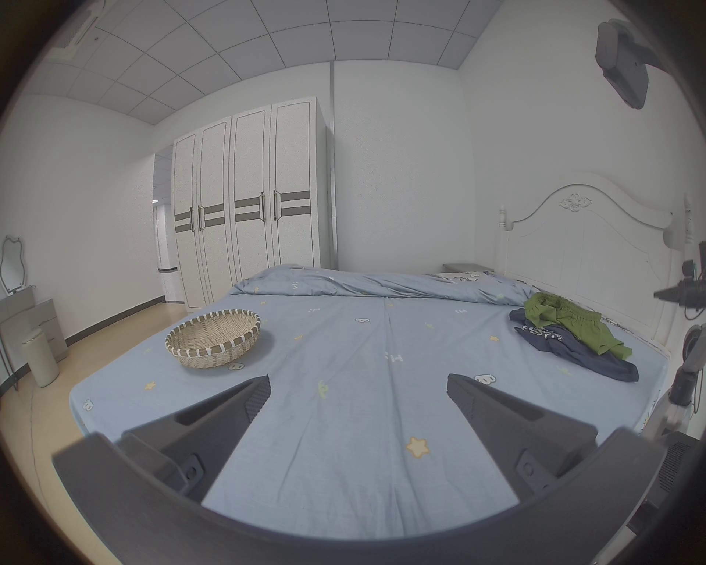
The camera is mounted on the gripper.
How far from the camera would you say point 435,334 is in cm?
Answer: 56.1 cm
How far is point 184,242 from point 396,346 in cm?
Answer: 211.9 cm
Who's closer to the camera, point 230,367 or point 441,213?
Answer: Point 230,367
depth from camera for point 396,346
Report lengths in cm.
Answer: 51.2 cm
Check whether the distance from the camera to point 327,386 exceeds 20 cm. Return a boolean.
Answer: True
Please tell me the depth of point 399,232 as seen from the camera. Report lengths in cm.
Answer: 192.3 cm
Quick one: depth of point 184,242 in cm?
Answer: 148.0 cm
